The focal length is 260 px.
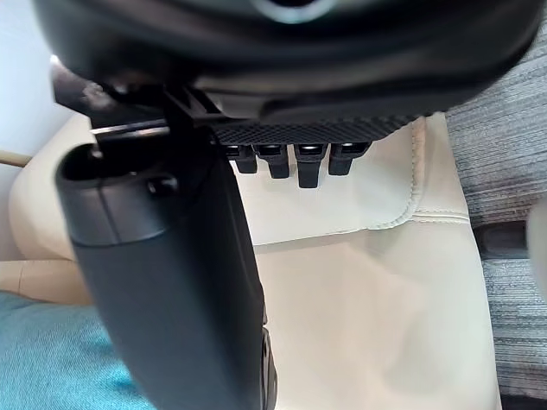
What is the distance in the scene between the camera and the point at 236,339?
60 millimetres

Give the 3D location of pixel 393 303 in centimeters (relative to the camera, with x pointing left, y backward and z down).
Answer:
(-10.6, -22.4, 8.7)

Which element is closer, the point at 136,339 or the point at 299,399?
the point at 136,339

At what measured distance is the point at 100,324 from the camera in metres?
0.293

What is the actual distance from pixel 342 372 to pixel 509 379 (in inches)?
17.94

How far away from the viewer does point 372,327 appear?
229 mm

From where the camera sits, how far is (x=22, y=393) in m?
0.265

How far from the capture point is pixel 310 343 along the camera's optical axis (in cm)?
25.6

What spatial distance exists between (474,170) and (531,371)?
15.02 inches

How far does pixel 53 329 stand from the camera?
30.0 cm

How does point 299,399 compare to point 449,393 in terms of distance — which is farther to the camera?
point 299,399

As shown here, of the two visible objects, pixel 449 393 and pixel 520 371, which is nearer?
pixel 449 393

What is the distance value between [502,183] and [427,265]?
0.416 meters

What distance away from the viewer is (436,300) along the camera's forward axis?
0.219 metres

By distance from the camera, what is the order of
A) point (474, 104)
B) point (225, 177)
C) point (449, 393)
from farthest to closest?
point (474, 104)
point (449, 393)
point (225, 177)

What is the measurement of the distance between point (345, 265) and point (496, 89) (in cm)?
54.6

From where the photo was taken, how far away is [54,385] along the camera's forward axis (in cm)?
26.0

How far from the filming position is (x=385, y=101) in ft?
0.162

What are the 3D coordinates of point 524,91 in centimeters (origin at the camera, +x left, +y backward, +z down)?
(-48.4, -47.9, -21.8)

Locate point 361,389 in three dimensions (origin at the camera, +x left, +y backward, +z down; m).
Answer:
(-0.079, -0.226, 0.165)

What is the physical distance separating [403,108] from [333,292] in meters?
0.225

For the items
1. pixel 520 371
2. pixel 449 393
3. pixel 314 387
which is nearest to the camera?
pixel 449 393

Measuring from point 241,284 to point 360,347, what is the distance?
218 millimetres
